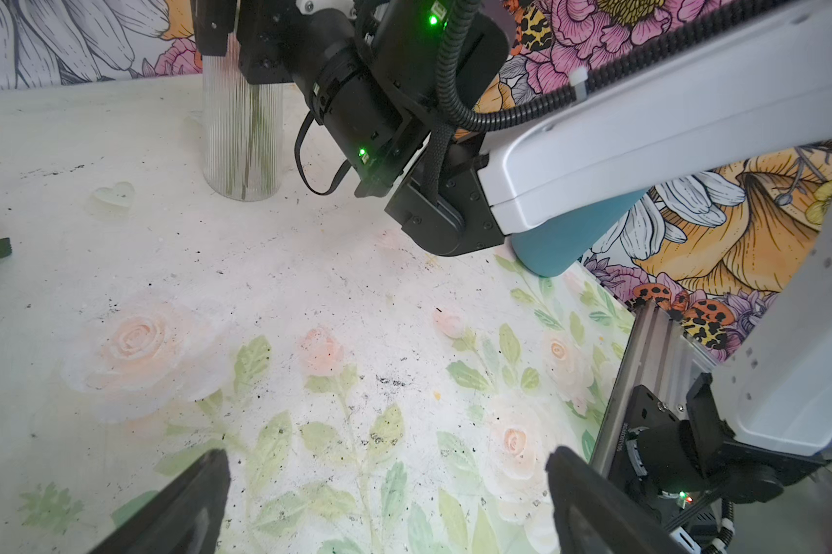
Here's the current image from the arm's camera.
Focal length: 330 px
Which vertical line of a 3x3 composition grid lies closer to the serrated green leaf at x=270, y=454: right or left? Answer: Left
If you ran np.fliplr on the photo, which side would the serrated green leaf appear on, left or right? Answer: Right
